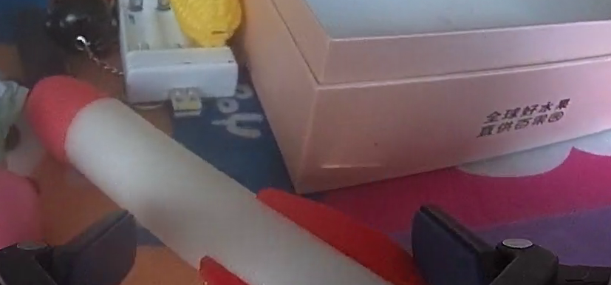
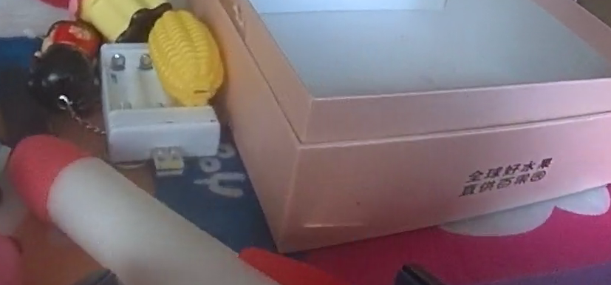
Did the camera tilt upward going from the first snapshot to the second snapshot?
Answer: yes
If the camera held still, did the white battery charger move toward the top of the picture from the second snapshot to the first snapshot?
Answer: yes
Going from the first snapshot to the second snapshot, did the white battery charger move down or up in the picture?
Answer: down
